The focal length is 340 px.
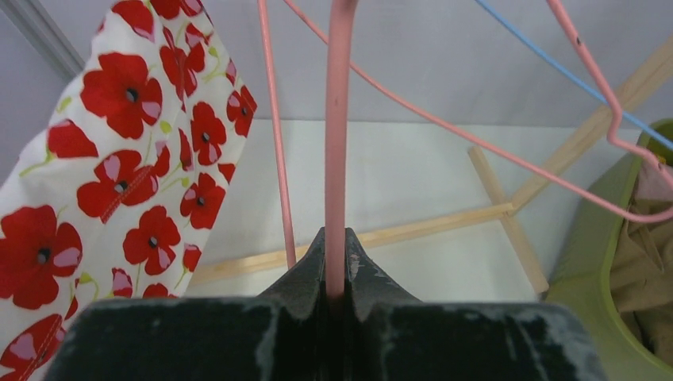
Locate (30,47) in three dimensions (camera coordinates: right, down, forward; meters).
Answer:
(-0.437, -0.203, 0.477)

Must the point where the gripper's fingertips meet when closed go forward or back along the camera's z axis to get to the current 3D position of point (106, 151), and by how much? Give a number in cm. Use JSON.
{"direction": "forward", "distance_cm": 7.6}

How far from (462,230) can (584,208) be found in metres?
0.207

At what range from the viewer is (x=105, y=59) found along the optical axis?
0.222 meters

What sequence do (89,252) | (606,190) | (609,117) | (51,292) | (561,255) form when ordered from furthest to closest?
1. (561,255)
2. (606,190)
3. (609,117)
4. (89,252)
5. (51,292)

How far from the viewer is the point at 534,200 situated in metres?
0.610

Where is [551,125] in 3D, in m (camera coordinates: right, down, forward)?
(0.427, -0.136, 0.694)

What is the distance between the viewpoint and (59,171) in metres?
0.204

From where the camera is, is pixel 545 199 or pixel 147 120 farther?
pixel 545 199

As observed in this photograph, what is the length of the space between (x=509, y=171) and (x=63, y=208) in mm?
650

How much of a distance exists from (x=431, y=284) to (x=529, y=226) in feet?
0.690

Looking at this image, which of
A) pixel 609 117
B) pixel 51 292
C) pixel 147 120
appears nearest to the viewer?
pixel 51 292

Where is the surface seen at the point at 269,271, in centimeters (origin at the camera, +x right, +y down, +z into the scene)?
(-11.1, 12.2, 52.3)

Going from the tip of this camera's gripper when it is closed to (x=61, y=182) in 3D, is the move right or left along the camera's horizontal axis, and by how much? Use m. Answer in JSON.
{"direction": "left", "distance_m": 0.168}

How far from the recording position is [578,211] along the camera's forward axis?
605mm

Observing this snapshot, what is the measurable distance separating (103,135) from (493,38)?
0.522 m

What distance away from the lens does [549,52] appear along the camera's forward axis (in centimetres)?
53.9

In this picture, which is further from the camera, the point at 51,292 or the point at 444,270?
the point at 444,270

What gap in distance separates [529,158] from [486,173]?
112 mm

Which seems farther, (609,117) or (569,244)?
(569,244)

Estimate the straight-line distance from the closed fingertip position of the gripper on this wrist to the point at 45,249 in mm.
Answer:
181

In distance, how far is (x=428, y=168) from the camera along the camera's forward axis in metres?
0.630

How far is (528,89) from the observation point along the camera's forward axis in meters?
0.606

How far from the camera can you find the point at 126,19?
23.1 cm

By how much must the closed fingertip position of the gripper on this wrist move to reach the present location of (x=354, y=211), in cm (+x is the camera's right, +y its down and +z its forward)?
(2.3, 1.5, 43.1)

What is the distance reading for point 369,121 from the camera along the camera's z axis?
2.209 ft

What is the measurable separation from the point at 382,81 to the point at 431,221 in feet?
0.820
